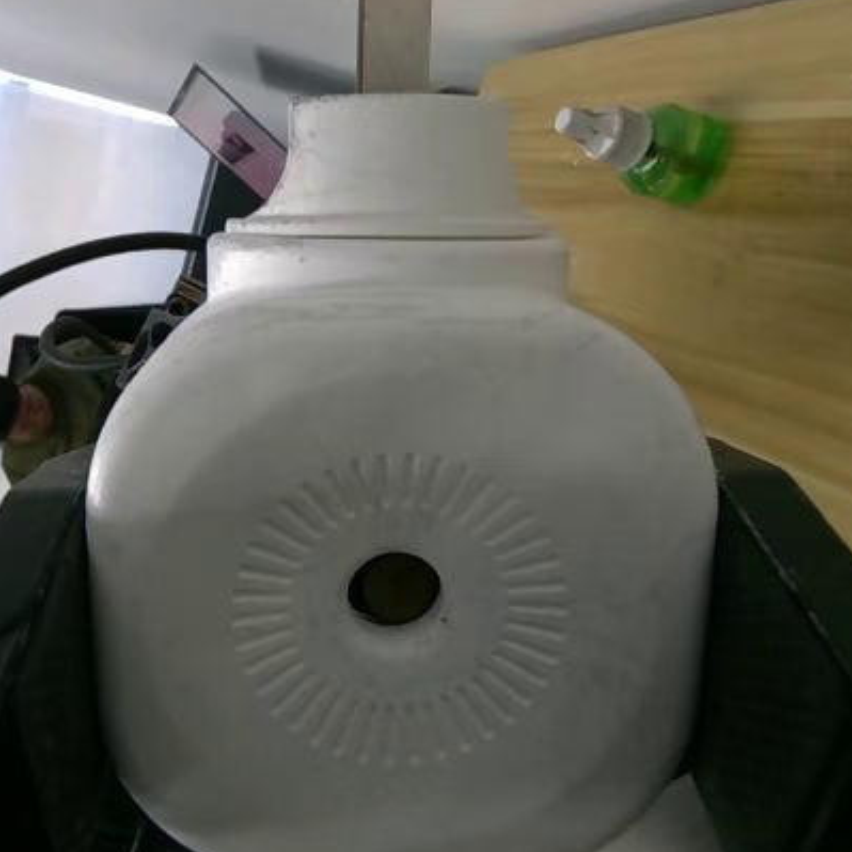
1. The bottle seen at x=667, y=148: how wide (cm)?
about 3.6 centimetres
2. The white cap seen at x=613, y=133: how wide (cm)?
about 2.4 centimetres
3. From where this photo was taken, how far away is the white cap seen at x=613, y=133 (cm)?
about 38.4 centimetres
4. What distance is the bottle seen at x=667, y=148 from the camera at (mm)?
about 387 millimetres
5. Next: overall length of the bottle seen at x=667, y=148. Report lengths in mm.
about 81 millimetres
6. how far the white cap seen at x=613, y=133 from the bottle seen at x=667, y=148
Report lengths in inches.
about 1.1 inches
